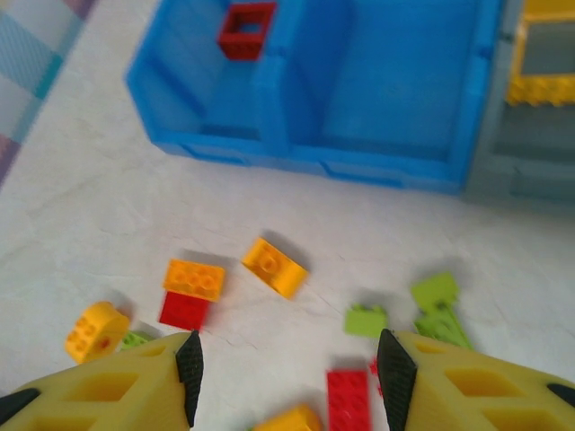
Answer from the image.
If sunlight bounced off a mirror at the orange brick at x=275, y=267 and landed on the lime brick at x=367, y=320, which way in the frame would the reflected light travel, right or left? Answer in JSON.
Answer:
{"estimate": "right"}
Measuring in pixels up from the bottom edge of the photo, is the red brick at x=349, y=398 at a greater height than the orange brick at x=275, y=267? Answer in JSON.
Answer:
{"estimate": "no"}
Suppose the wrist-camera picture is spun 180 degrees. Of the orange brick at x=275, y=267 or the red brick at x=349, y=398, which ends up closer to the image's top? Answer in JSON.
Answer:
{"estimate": "the red brick"}
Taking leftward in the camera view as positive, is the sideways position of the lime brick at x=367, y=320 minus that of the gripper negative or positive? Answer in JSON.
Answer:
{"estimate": "negative"}
